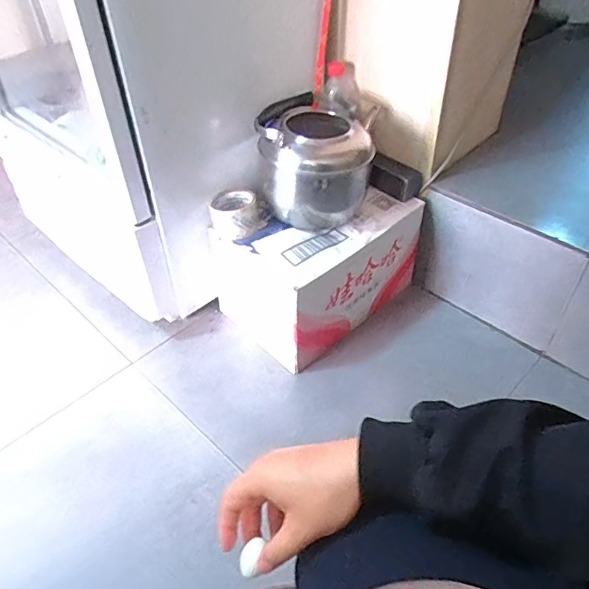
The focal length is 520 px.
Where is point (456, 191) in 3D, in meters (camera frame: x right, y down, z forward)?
(0.351, -0.222, 1.117)

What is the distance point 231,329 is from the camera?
1150 millimetres

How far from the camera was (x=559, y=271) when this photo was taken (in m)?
1.005

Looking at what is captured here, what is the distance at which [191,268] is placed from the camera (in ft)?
3.520

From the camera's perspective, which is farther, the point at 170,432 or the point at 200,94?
the point at 200,94

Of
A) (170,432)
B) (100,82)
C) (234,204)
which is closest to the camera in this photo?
(100,82)

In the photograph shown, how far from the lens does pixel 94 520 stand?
2.790ft

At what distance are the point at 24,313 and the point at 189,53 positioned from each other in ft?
2.378

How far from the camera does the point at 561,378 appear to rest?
1070 millimetres

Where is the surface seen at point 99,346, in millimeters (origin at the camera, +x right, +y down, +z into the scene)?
(-437, 116, 1160)

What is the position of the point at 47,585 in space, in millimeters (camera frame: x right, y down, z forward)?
(-375, 443, 787)

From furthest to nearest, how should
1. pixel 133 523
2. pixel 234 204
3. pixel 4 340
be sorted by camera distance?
pixel 4 340 → pixel 234 204 → pixel 133 523

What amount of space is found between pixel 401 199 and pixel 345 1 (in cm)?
41.3

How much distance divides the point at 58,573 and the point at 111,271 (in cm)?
56.4

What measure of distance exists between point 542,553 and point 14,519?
32.99 inches

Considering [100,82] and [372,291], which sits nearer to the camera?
[100,82]

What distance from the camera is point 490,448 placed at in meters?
0.338

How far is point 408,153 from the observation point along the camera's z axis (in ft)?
3.913

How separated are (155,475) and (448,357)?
2.101ft

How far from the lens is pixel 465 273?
1157mm

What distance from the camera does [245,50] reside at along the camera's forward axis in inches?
41.82

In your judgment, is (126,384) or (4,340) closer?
(126,384)

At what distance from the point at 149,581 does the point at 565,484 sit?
692mm
